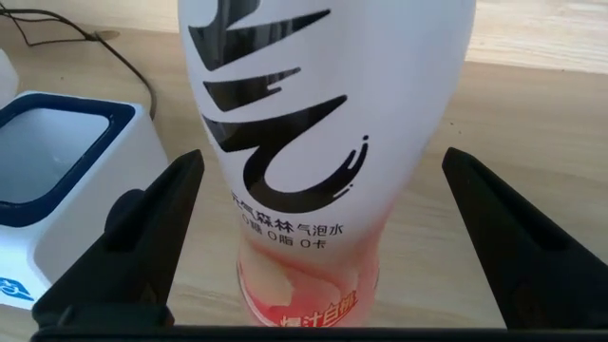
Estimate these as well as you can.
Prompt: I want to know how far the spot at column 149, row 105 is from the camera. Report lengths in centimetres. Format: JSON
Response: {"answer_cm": 32.9}

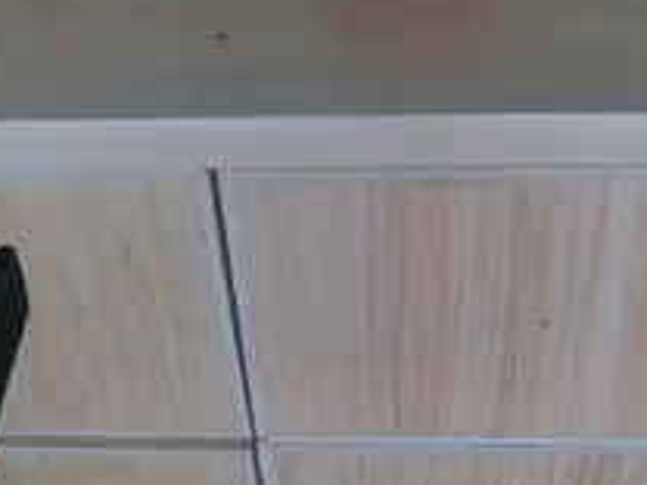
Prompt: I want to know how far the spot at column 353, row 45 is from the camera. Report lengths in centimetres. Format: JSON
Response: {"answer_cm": 33.3}

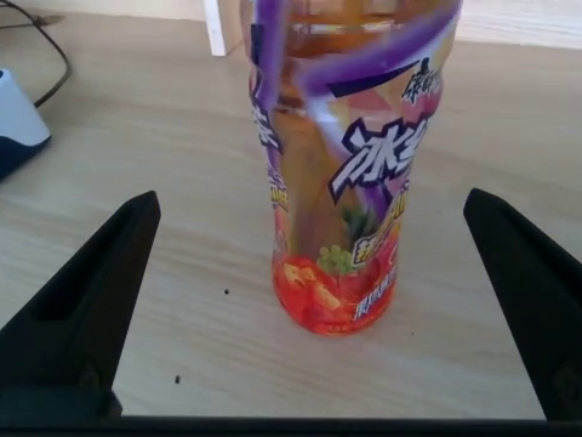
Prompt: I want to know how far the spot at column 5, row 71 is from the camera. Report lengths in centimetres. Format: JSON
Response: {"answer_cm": 31.6}

